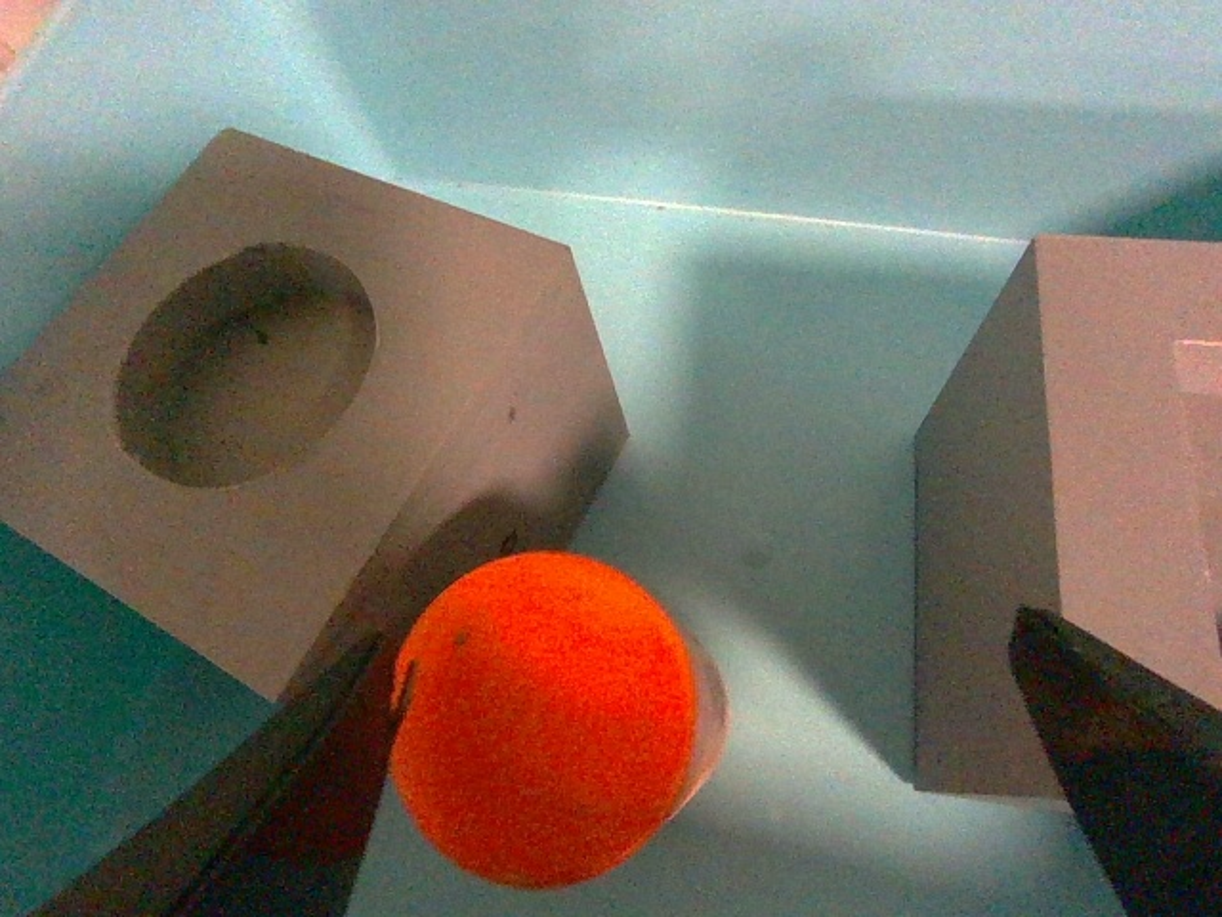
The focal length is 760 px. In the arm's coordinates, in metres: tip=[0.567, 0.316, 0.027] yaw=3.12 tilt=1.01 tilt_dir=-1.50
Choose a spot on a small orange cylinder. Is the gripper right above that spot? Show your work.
Small orange cylinder: pixel (550, 711)
Going straight down, the gripper lands at: (676, 660)
Offset right in the picture: about -0.019 m
Offset up in the picture: about -0.006 m
Picture right, in the arm's axes = (cos(yaw), sin(yaw)) = (cos(3.12), sin(3.12)) = (-1.000, 0.022)
Picture up, in the arm's axes = (-sin(yaw), cos(yaw)) = (-0.022, -1.000)
Move = offset right * picture right + offset up * picture up = -0.019 * (-1.000, 0.022) + (-0.006) * (-0.022, -1.000) = (0.019, 0.006) m
Target = tip + move = (0.567, 0.316) + (0.019, 0.006) = (0.586, 0.322) m
Length of the move = sqrt(0.019^2 + 0.006^2) = 0.01992 m
Lined up (within 0.02 m)? 0.01992 < 0.02, so yes
